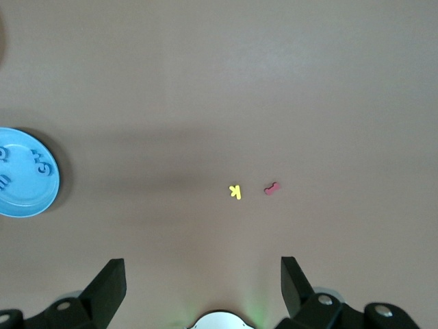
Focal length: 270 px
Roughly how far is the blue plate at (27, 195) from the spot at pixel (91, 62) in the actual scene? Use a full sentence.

The actual distance between the blue plate at (27, 195) and the spot at pixel (91, 62) is close to 32.7 centimeters.

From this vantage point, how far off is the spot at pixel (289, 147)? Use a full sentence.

In this image, the depth of the spot at pixel (289, 147) is roughly 56.8 centimeters.

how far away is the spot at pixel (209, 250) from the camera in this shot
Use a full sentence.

The spot at pixel (209, 250) is at a depth of 63.6 centimeters.

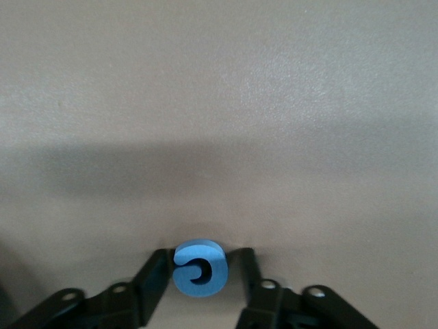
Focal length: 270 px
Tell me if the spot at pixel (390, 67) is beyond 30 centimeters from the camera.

no

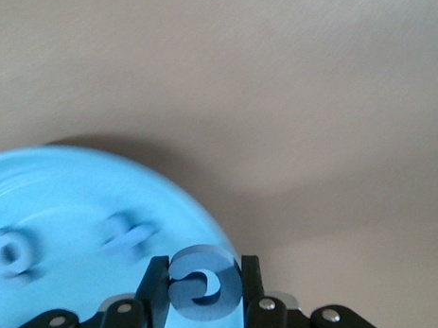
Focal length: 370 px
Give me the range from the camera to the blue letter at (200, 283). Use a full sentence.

From the look of it, the blue letter at (200, 283) is 15.4 centimeters from the camera.

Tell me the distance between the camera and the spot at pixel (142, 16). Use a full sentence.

The spot at pixel (142, 16) appears at a camera distance of 18.8 centimeters.

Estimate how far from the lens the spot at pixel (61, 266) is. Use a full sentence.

From the look of it, the spot at pixel (61, 266) is 21.7 centimeters from the camera.

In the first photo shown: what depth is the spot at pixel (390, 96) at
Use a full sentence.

From where the picture was taken, the spot at pixel (390, 96) is about 54.0 centimeters away.

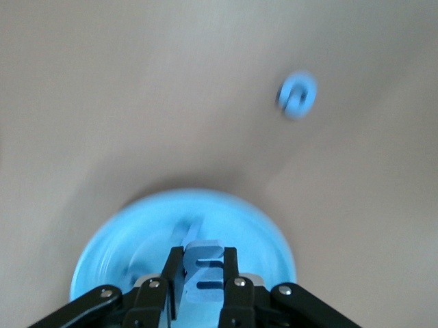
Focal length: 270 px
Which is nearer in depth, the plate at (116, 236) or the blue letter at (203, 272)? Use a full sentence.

Of the two, the plate at (116, 236) and the blue letter at (203, 272), the one nearest the camera is the blue letter.

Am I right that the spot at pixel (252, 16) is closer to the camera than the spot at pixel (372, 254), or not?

yes

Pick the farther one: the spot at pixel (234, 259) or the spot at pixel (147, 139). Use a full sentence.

Of the spot at pixel (234, 259) and the spot at pixel (147, 139), the one farther from the camera is the spot at pixel (147, 139).

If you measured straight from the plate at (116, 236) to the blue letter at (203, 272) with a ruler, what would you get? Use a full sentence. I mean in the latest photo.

A straight line from the plate at (116, 236) to the blue letter at (203, 272) would be 11.3 centimeters long.

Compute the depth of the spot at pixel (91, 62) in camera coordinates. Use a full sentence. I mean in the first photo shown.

The spot at pixel (91, 62) has a depth from the camera of 51.8 centimeters.

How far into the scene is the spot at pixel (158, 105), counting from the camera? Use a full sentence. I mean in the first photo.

Looking through the camera, the spot at pixel (158, 105) is about 54.2 centimeters away.

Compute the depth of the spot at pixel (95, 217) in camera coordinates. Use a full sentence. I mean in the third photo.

The spot at pixel (95, 217) has a depth from the camera of 20.9 centimeters.

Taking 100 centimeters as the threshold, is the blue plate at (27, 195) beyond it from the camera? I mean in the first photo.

no

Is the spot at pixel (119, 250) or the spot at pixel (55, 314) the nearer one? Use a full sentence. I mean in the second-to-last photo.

The spot at pixel (119, 250) and the spot at pixel (55, 314) differ in depth, and the closer of them is the spot at pixel (55, 314).

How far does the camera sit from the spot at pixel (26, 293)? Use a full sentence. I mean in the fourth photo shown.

The spot at pixel (26, 293) is at a depth of 24.4 centimeters.

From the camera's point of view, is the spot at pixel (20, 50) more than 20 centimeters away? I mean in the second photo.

no

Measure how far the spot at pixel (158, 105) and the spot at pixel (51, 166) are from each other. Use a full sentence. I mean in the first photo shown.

In the real scene, the spot at pixel (158, 105) and the spot at pixel (51, 166) are separated by 26.8 centimeters, point to point.

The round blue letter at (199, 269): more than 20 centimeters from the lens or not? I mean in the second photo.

no

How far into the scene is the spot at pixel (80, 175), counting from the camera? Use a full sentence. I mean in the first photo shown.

From the look of it, the spot at pixel (80, 175) is 58.2 centimeters from the camera.

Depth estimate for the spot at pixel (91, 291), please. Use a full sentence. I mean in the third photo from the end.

The range from the camera to the spot at pixel (91, 291) is 15.6 centimeters.

